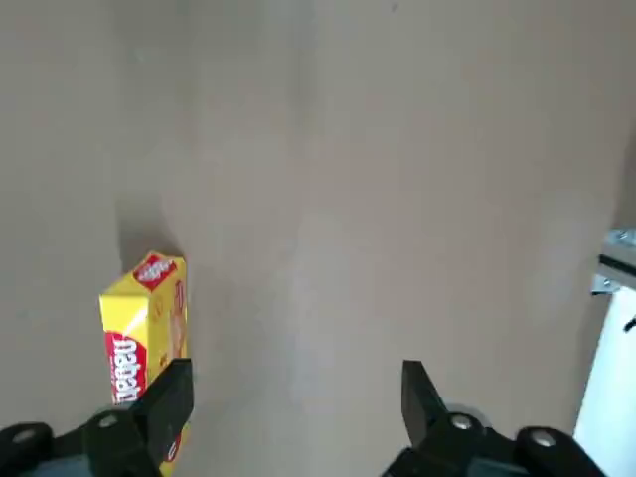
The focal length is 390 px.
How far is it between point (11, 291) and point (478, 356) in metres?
0.49

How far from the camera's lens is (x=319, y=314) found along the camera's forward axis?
1.344 feet

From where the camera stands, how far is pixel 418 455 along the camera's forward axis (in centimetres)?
7.9

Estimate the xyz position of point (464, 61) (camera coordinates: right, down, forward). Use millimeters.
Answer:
(135, -171, 358)

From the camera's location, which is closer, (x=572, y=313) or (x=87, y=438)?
(x=87, y=438)

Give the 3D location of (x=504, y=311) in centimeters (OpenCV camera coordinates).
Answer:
(21.0, 7.7, 43.8)

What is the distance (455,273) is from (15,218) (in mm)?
432

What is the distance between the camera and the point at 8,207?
0.34 meters

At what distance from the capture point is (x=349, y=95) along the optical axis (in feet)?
1.16

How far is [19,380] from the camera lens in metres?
0.39

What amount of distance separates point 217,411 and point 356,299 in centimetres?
20.0

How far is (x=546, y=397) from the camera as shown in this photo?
1.574 feet

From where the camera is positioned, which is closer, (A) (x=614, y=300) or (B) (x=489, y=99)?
(B) (x=489, y=99)

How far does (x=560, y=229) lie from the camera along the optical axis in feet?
1.37

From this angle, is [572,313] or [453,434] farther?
[572,313]

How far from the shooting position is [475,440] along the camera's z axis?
91 millimetres

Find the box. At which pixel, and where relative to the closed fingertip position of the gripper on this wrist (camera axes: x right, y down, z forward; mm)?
[144, 327], offset (-124, 12, 134)

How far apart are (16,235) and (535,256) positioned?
0.52 meters
